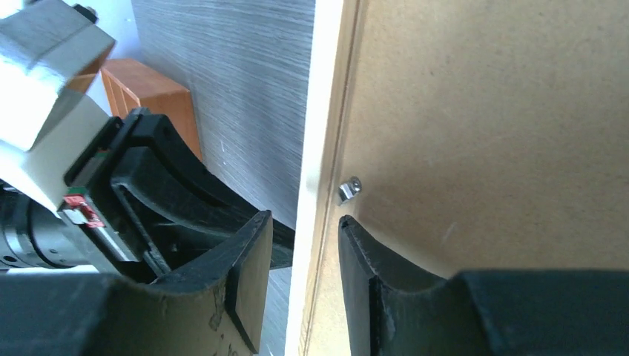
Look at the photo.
- Does the gap between the lens and pixel 317,102 exceed 200mm?
- No.
- Tell which is farther away: pixel 407,182 or pixel 565,49.
- Pixel 407,182.
- Which is closer: pixel 531,249, pixel 134,41?
- Pixel 531,249.
